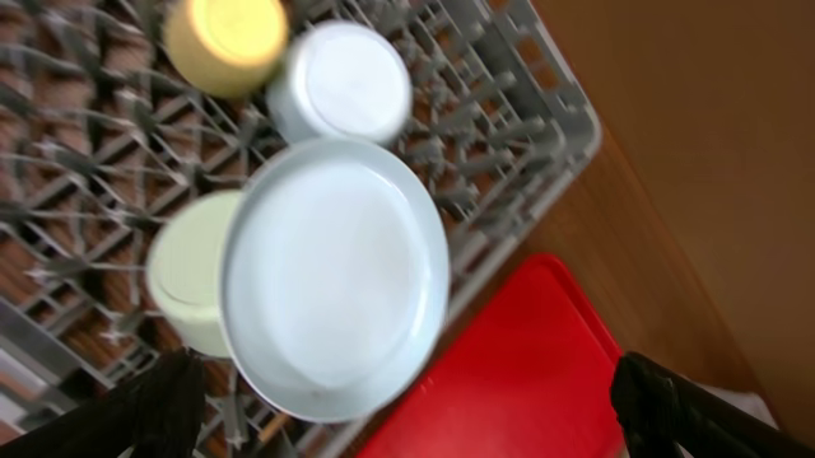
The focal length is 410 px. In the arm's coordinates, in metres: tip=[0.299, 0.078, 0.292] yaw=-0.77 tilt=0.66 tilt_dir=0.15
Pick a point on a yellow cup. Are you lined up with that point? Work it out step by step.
Yellow cup: pixel (224, 33)
Spot straight below the gripper: (262, 281)
Offset right in the image ≈ -0.039 m
Offset up in the image ≈ 0.160 m
Image right, in the arm's axes = (cos(yaw), sin(yaw)) = (cos(-0.77), sin(-0.77)) = (0.718, -0.696)
Image up, in the arm's axes = (-sin(yaw), cos(yaw)) = (0.696, 0.718)
Move = offset right * image right + offset up * image up = -0.039 * (0.718, -0.696) + 0.160 * (0.696, 0.718) = (0.083, 0.142) m
Goal = tip + move = (0.299, 0.078) + (0.083, 0.142) = (0.382, 0.220) m
Distance to move = sqrt(0.083^2 + 0.142^2) = 0.164 m
Lined up (within 0.02 m)? 0.164 >= 0.02, so no
